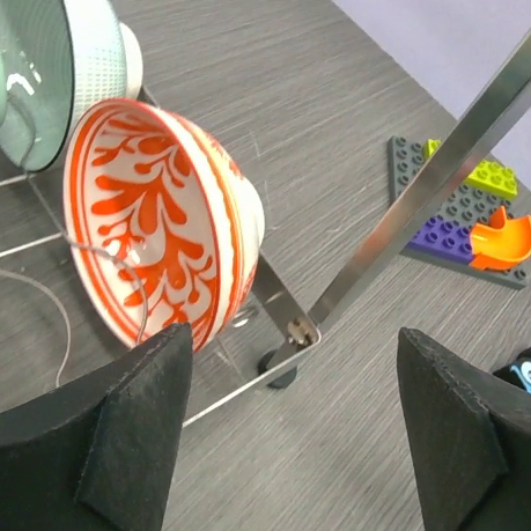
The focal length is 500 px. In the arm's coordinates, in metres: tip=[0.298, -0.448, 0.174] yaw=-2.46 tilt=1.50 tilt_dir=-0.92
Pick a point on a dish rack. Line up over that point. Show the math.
Dish rack: pixel (7, 236)
Spot straight below the gripper: (192, 468)
Gap right in the picture ≈ -0.124 m
Gap up in the picture ≈ 0.117 m
Picture right, in the arm's axes = (cos(yaw), sin(yaw)) = (cos(-2.46), sin(-2.46)) = (-0.777, -0.630)
Picture up, in the arm's axes = (-sin(yaw), cos(yaw)) = (0.630, -0.777)
Move = gap right * picture right + gap up * picture up = -0.124 * (-0.777, -0.630) + 0.117 * (0.630, -0.777) = (0.170, -0.013) m
Goal = tip + move = (0.298, -0.448) + (0.170, -0.013) = (0.468, -0.461) m
Distance to move = sqrt(0.170^2 + (-0.013)^2) = 0.170 m
Already lined up (within 0.02 m)? 0.170 >= 0.02, so no
